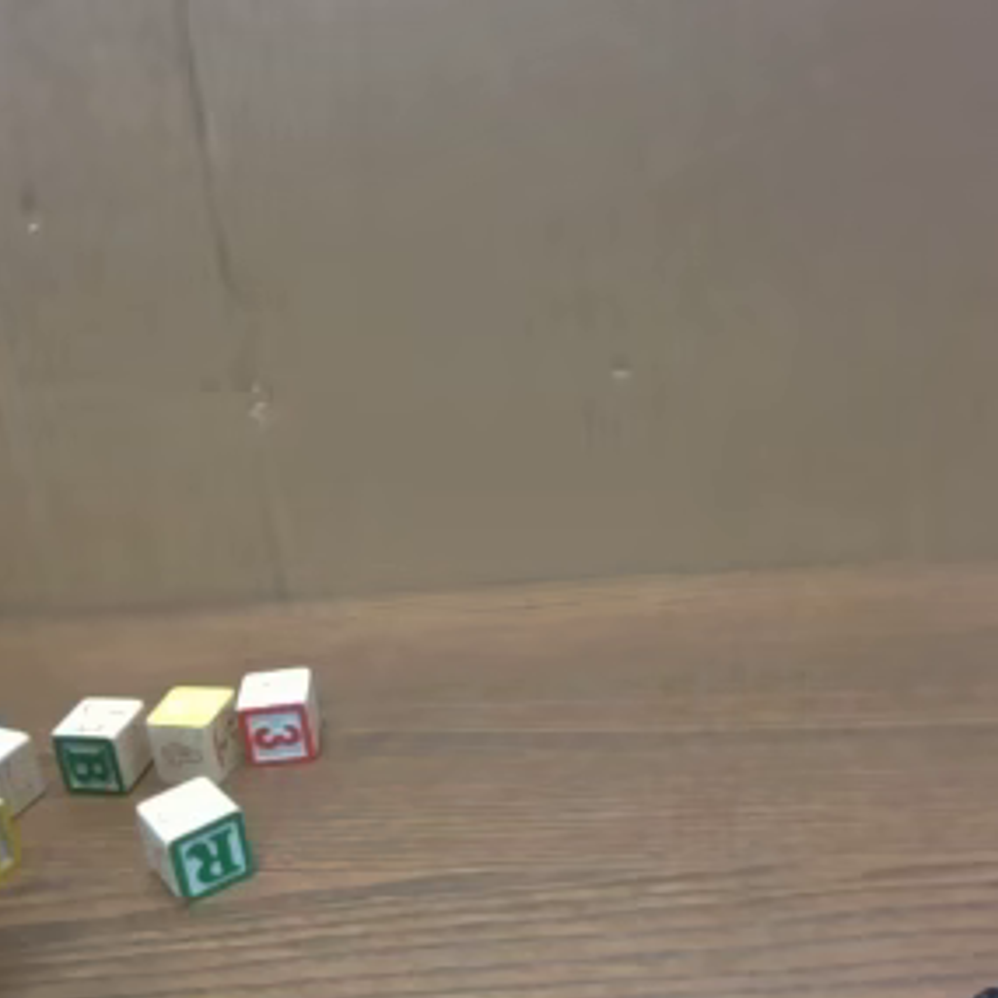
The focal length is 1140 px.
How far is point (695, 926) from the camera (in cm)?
36.7
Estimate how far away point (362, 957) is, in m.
0.375
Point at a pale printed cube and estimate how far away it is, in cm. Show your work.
Position in the image: (197, 852)
Edges: (173, 788), (216, 888)
Apparent size = √((216 − 173)² + (888 − 788)²) = 109 px
True size ≈ 4.0 cm
Depth = focal length × true size / apparent size = 1140 × 4.0 / 109 = 41.8 cm
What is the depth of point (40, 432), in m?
0.627
